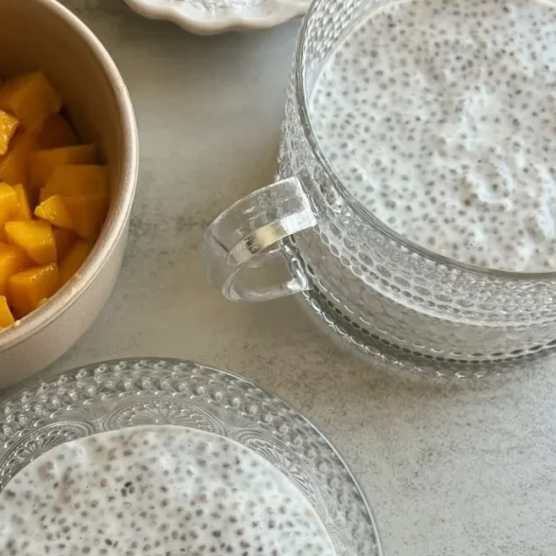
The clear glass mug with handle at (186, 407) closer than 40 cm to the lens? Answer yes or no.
Yes.

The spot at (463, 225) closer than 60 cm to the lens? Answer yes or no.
Yes.

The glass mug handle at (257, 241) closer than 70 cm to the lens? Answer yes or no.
Yes.

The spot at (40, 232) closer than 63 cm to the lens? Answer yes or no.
Yes.

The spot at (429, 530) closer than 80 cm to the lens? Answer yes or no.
Yes.

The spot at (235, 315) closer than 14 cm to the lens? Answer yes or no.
No.

